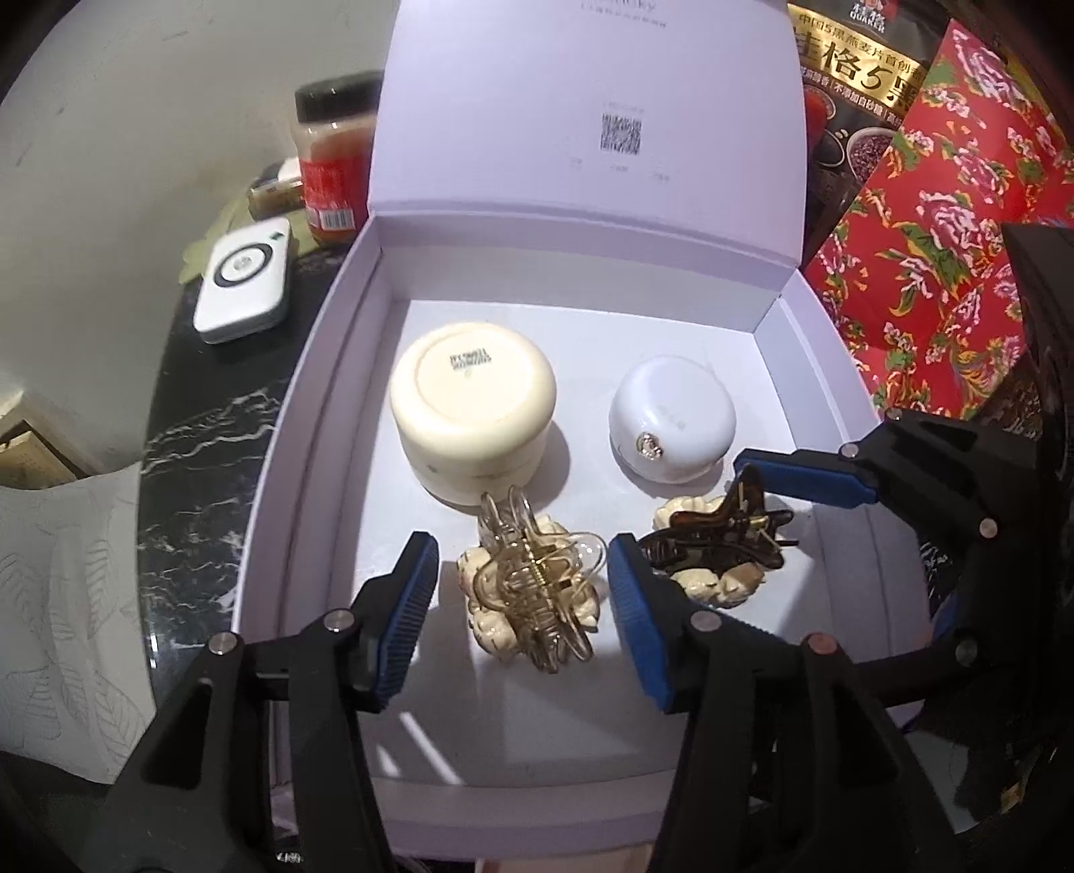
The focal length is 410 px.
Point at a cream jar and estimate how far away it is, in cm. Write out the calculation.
Location: (471, 392)
Opposite edges: (397, 427), (555, 397)
Size in pixels = sqrt((555 - 397)^2 + (427 - 397)^2) = 161 px
Real size ≈ 4.8 cm
Depth = focal length * real size / size in pixels = 410 * 4.8 / 161 = 12.2 cm
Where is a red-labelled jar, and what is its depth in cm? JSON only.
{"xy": [337, 110], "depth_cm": 15.4}
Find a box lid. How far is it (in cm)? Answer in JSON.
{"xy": [643, 113], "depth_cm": 14.4}
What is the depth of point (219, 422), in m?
0.16
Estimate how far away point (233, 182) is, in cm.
25.4
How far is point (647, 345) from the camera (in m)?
0.20
